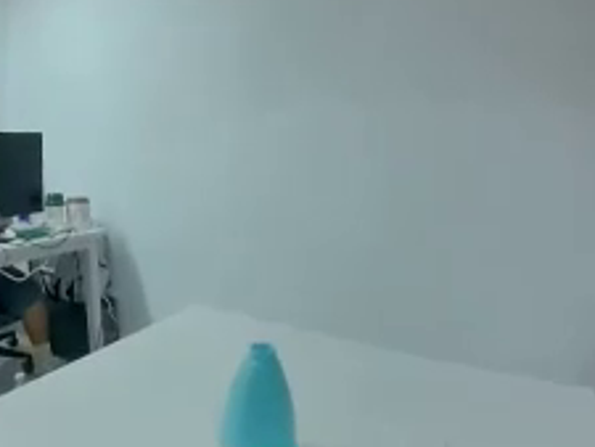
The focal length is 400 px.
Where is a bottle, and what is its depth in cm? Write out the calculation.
Location: (257, 400)
Edges: (226, 402), (292, 402)
Apparent size = 292 - 226 = 66 px
True size ~ 6.4 cm
Distance = focal length * true size / apparent size = 400 * 6.4 / 66 = 38.8 cm
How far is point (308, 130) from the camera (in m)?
1.390
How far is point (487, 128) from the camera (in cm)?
111.5
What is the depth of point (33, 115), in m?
2.073
